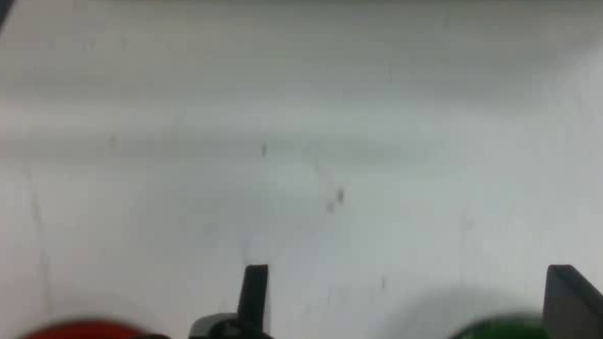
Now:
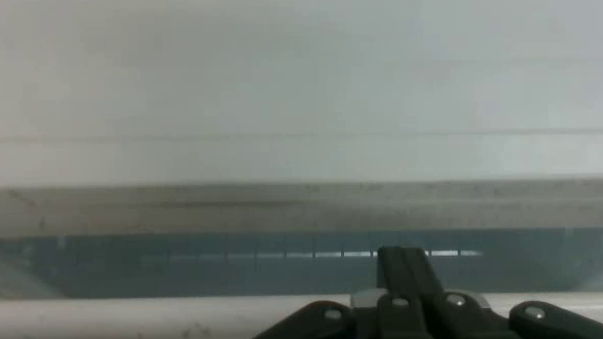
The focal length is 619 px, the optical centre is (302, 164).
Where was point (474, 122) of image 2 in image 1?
out of view
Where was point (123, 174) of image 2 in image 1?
out of view
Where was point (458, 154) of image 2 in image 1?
out of view
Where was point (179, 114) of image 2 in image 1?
out of view
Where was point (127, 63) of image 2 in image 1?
out of view
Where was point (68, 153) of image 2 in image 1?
out of view
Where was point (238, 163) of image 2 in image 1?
out of view
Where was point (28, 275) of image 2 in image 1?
out of view
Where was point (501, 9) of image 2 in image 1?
out of view
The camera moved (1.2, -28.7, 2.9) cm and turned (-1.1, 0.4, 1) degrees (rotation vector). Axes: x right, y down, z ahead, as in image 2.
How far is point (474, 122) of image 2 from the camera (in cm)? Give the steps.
In image 1: out of view, so can't triangulate
Estimated depth ≈ 25.2 cm
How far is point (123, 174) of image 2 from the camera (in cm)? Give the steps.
In image 1: out of view, so can't triangulate
Estimated depth ≈ 24.3 cm
